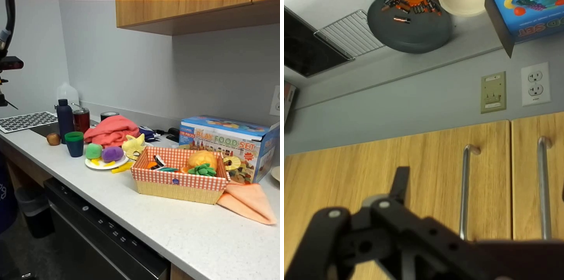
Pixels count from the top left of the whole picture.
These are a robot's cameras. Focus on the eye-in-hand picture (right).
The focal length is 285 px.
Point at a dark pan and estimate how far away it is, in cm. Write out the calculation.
Pixel: (409, 31)
Endpoints: (368, 22), (451, 34)
Apparent span = sqrt((451 - 368)^2 + (34 - 22)^2) = 84 px
True span ≈ 26.0 cm
Distance = focal length * true span / apparent span = 285 * 26.0 / 84 = 88.2 cm
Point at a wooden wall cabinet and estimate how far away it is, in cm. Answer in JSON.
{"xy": [433, 155], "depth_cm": 36.8}
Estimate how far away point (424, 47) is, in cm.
95.6
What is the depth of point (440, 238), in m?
0.089
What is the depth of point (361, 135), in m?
1.033
